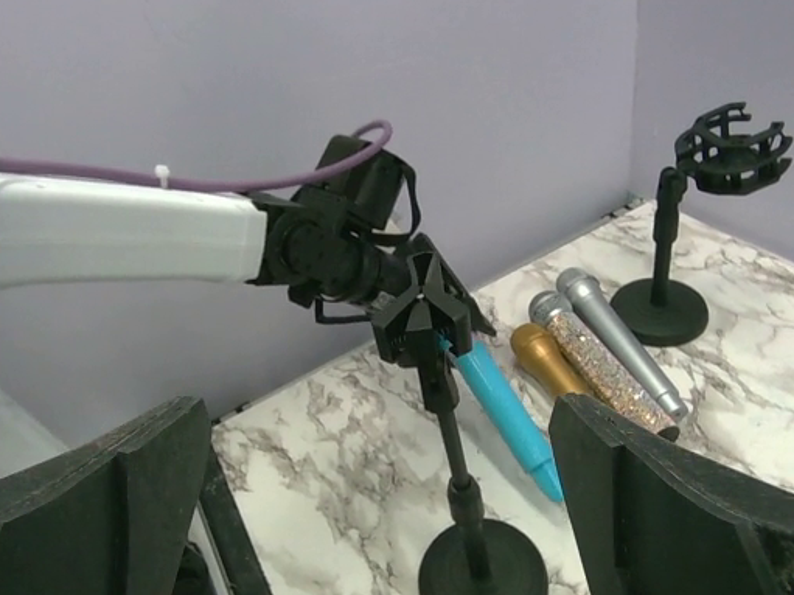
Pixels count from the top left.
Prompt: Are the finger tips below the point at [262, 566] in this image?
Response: no

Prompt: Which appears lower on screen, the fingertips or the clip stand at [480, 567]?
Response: the clip stand at [480, 567]

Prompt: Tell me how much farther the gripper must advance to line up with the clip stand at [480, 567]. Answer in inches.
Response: 3.6 inches

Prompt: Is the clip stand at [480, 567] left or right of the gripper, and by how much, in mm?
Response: 70 millimetres right

